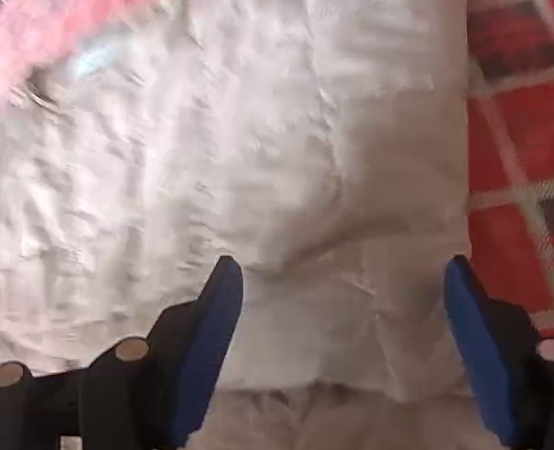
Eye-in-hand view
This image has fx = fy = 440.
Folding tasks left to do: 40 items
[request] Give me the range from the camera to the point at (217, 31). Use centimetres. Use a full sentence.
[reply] The camera's distance to the point at (217, 31) comes out to 24.4 cm.
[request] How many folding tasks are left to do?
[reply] There are 40 items left to fold.
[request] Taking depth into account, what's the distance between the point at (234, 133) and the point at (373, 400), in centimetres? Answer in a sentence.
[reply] Taking depth into account, the point at (234, 133) and the point at (373, 400) are 14.0 cm apart.
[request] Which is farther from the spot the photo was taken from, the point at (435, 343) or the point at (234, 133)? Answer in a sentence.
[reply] Of the point at (435, 343) and the point at (234, 133), the one farther from the camera is the point at (234, 133).
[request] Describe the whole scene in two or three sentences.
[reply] A pale, wrinkled, soft-looking item fills most of the view, with black and blue gripper fingers reaching in from the bottom. A red, black and white checked fabric is visible along the right side. Something pink shows in the top left corner.
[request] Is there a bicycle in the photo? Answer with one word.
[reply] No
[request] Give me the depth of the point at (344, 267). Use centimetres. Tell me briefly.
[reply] The point at (344, 267) sits 16.7 cm from the camera.
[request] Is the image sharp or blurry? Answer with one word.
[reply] Blurry
